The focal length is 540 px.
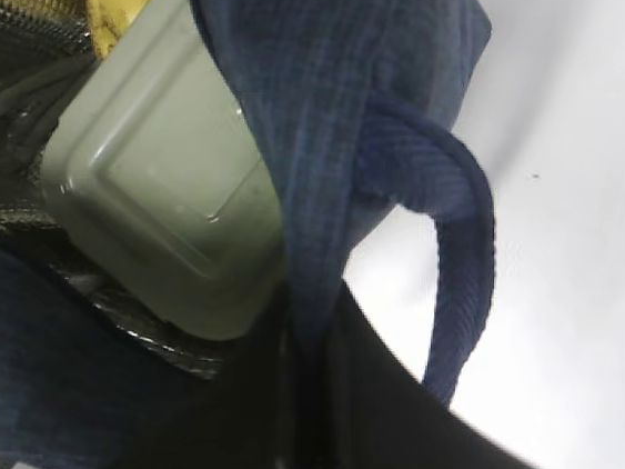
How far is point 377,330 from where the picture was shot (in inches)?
11.75

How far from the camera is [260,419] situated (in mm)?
71

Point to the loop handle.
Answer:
(455,258)

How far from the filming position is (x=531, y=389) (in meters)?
0.286

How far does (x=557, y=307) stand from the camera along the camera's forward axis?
281mm

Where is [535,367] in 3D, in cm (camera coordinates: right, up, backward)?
(11.4, -6.8, -28.5)

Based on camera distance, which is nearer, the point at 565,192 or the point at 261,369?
the point at 261,369

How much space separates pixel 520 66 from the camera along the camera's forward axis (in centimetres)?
27.7

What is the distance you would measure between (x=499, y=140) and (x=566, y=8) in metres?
0.073

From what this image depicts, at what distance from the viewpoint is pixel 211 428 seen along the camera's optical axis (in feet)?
0.226

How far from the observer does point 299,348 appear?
0.094 metres

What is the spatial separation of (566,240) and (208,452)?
25.7 centimetres

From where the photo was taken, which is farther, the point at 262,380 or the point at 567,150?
the point at 567,150

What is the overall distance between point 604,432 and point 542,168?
0.446 feet

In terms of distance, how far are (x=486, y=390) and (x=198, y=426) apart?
0.822 feet

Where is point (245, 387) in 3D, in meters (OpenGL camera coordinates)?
(-0.009, -0.022, -0.079)

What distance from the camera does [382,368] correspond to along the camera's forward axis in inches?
3.30
